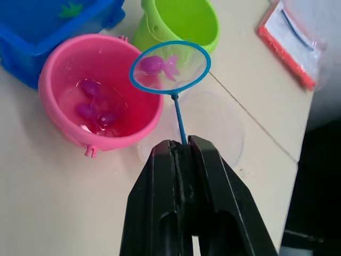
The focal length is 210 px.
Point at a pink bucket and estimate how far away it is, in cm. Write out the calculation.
Pixel: (59, 74)
Edges: (70, 39), (127, 146)
Size in the image = √((127 − 70)² + (146 − 39)²) = 121 px
Physical size ≈ 10.8 cm
Distance from the camera = focal length × physical size / size in the image = 210 × 10.8 / 121 = 18.7 cm
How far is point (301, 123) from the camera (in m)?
0.49
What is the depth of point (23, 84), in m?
0.22
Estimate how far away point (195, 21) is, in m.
0.29
